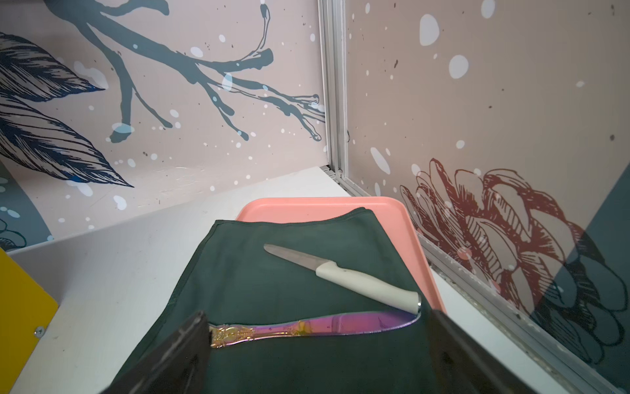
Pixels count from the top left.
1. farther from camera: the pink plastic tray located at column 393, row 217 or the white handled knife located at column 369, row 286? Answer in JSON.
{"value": "pink plastic tray"}
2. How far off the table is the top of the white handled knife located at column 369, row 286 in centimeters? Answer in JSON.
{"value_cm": 1.9}
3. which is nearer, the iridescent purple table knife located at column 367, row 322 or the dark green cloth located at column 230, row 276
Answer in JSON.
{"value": "iridescent purple table knife"}
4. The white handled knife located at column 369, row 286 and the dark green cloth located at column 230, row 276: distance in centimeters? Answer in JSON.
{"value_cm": 16.1}
